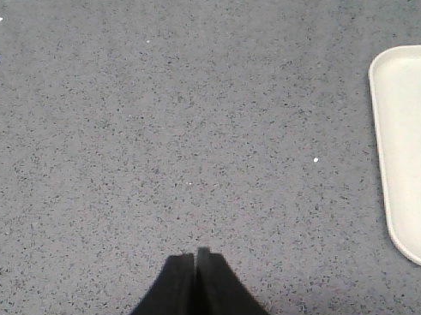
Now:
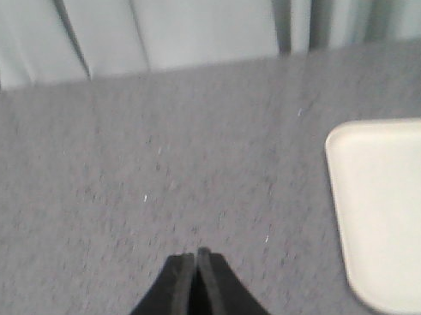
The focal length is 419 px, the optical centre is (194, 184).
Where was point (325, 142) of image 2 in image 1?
[368, 70]
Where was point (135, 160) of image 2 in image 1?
[155, 88]
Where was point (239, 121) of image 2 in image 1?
[269, 41]
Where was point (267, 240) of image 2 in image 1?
[300, 182]
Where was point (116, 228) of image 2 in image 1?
[140, 168]
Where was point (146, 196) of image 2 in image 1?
[168, 132]
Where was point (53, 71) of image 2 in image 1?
out of view
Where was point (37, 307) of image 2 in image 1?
[66, 251]
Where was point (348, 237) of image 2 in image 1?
[389, 181]
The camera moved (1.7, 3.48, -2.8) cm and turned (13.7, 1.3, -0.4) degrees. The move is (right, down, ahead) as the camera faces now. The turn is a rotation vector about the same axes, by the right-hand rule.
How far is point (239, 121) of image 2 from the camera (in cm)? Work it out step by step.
Match in image 1: (269, 41)
Lens distortion: small
Corrected for the turn = (269, 41) rotated by (-13.7, -1.3, 0.4) degrees = (256, 147)
Parallax in y = 147 - 121 = 26 px
Pixels from centre = 147 - 184 = -37 px
Depth = (focal length * move down - pixels from centre * move ahead) / parallax = (419 * 3.48 - (-37) * (-2.8)) / 26 = (1458.12 - 103.6) / 26 = 1354.52 / 26 = 52.1 cm
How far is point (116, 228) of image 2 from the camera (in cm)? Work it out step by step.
Match in image 1: (140, 168)
Lens distortion: small
Corrected for the turn = (140, 168) rotated by (-13.7, -1.3, 0.4) degrees = (129, 269)
Parallax in y = 269 - 228 = 41 px
Pixels from centre = 269 - 184 = 85 px
Depth = (focal length * move down - pixels from centre * move ahead) / parallax = (419 * 3.48 - 85 * (-2.8)) / 41 = (1458.12 - (-238)) / 41 = 1696.12 / 41 = 41.4 cm
